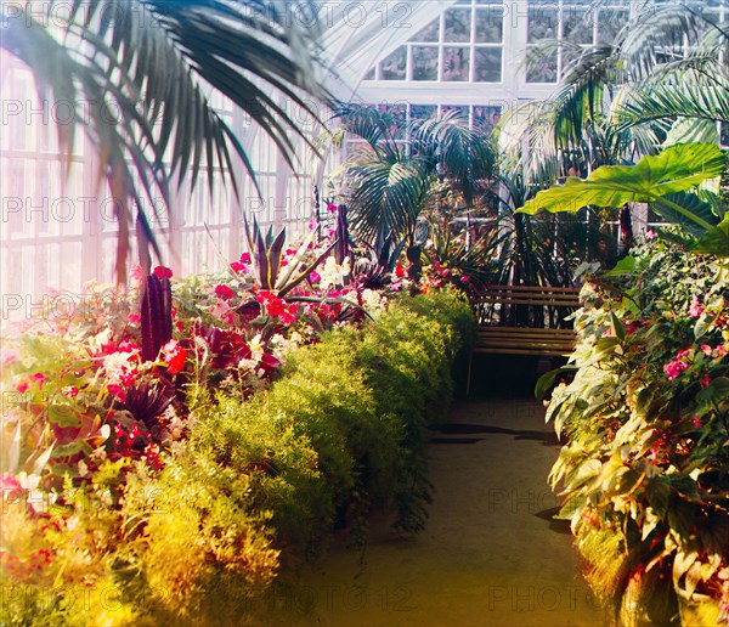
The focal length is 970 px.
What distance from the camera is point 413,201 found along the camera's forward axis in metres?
7.61

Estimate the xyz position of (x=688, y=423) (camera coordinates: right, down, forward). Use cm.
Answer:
(114, 39, 341)

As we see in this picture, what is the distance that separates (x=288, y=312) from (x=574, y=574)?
5.51 feet

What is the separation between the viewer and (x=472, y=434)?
640 cm

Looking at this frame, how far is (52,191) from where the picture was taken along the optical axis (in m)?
4.81

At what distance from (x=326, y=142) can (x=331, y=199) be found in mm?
547

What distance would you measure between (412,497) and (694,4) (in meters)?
4.69

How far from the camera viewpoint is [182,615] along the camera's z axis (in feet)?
5.73

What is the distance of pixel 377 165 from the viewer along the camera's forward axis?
800 cm

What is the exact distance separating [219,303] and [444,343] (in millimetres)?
1632

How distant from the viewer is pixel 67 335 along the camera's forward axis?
11.6 ft

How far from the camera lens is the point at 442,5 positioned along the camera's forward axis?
9938 millimetres

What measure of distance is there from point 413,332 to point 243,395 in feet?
6.31

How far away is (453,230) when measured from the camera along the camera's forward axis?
978 cm

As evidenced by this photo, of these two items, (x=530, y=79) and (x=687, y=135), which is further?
(x=530, y=79)

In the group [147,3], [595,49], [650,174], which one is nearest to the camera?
[147,3]

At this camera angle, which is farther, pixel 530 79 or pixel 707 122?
pixel 530 79

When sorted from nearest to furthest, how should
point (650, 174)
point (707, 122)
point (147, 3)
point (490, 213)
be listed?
point (147, 3), point (650, 174), point (707, 122), point (490, 213)

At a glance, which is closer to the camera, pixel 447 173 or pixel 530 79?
pixel 447 173

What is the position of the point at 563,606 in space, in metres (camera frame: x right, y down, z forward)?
(0.70, 1.04, 3.45)

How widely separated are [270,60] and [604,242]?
24.8 feet

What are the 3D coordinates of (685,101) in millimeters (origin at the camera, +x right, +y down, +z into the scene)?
(1951, -1287, 5906)

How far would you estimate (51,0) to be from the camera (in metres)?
1.09
